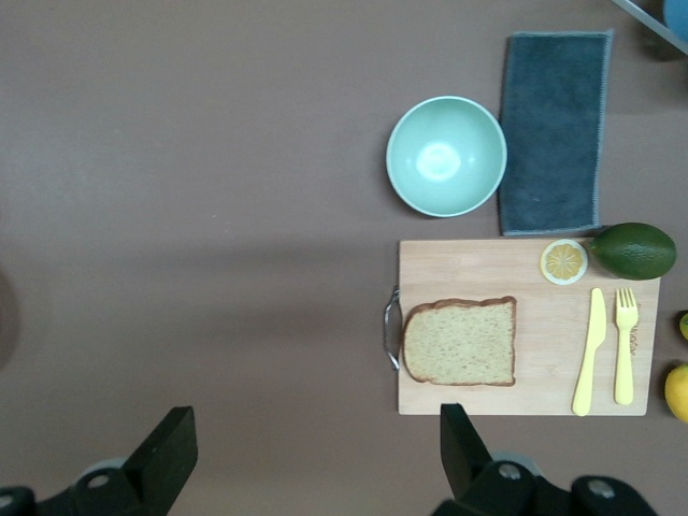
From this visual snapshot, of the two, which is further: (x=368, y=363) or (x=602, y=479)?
(x=368, y=363)

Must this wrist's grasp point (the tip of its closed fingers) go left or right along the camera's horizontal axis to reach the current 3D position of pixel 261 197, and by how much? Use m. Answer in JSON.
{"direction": "left", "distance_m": 0.098}

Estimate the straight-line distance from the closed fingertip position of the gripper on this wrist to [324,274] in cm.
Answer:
38.6

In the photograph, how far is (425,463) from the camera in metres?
0.581

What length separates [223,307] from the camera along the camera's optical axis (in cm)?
55.8

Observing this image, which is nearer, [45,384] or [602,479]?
[602,479]

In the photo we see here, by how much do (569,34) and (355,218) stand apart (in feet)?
1.093

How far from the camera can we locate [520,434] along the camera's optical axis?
56.7 cm

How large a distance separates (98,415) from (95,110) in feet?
1.378

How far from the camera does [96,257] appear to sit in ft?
1.819

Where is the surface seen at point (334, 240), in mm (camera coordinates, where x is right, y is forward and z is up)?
(-15, 540, 25)

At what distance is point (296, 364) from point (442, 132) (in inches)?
13.96

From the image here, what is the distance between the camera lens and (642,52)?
0.492 metres

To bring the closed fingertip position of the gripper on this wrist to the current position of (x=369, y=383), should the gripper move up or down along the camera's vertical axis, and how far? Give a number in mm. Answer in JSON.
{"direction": "down", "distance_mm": 109}

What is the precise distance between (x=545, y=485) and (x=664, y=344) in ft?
1.884

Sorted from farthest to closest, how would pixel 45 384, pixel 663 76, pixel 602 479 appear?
1. pixel 45 384
2. pixel 663 76
3. pixel 602 479

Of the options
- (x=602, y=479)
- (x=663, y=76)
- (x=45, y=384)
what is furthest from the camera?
(x=45, y=384)

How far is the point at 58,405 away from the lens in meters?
0.590

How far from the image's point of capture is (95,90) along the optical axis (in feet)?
1.709

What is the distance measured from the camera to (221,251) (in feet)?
1.795

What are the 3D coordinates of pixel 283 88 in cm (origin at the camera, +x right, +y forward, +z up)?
(-7.8, 51.3, 21.2)

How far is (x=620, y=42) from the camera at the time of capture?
492 mm

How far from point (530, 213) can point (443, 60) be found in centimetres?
21.7

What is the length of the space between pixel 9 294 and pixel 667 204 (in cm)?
87.6

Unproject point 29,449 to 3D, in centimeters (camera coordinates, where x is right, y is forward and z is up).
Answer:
(-46.2, 60.1, -27.7)

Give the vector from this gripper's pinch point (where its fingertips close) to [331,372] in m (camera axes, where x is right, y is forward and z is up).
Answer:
(-0.009, 0.403, -0.094)

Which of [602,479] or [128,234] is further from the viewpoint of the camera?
[128,234]
